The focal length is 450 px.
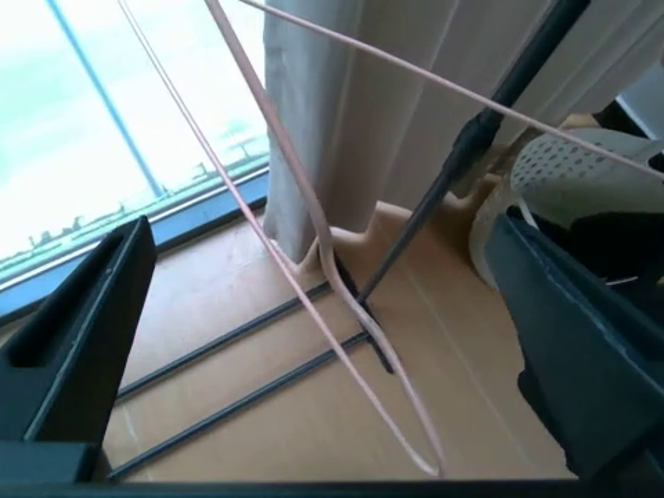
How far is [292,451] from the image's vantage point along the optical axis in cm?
107.0

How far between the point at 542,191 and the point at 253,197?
788mm

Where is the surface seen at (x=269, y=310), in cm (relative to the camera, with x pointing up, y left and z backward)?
(-16.3, 16.9, -119.4)

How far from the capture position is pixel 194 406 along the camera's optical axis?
1.08m

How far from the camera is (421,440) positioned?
111.6 centimetres

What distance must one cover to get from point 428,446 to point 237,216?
0.78m

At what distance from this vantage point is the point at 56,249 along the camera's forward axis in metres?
1.12

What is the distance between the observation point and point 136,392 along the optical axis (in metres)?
1.08

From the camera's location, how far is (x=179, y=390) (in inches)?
42.92

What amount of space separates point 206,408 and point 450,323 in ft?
2.19

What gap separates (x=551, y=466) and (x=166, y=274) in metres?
1.08

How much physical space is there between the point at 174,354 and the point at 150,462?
0.26m

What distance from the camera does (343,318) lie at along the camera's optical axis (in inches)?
47.60

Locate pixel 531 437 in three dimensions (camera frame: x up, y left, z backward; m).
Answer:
(-0.465, -0.490, -1.150)

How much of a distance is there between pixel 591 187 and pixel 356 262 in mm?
627

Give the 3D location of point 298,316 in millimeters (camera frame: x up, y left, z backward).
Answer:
(-177, 91, -1198)

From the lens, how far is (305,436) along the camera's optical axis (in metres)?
1.09

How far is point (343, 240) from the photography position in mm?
1298

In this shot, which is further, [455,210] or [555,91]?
[455,210]
